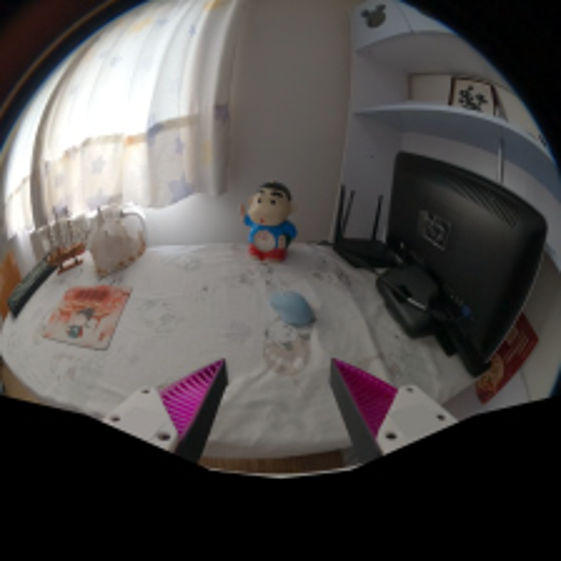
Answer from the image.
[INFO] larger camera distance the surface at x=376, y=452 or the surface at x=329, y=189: the surface at x=329, y=189
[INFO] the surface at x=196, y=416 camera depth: 78 mm
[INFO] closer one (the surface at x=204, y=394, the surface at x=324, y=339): the surface at x=204, y=394
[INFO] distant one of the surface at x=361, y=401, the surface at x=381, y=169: the surface at x=381, y=169
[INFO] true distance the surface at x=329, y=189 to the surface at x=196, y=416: 927 mm
